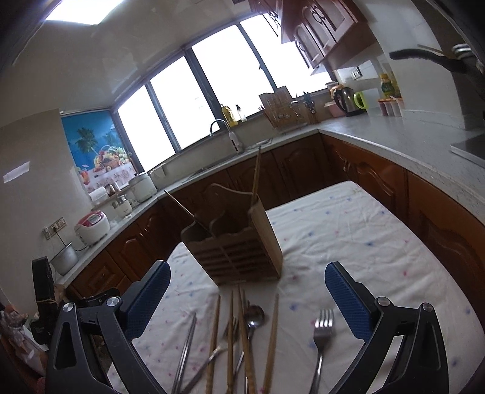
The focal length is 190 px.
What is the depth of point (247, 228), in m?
0.28
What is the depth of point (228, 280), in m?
0.35
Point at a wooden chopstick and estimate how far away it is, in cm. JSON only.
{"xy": [272, 348], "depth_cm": 19.8}
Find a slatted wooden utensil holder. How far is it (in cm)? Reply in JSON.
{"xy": [239, 248], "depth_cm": 30.2}
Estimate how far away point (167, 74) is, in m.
1.67
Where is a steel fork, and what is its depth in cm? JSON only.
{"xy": [324, 325], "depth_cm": 19.6}
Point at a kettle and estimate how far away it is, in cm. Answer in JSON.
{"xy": [344, 95], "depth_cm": 103.3}
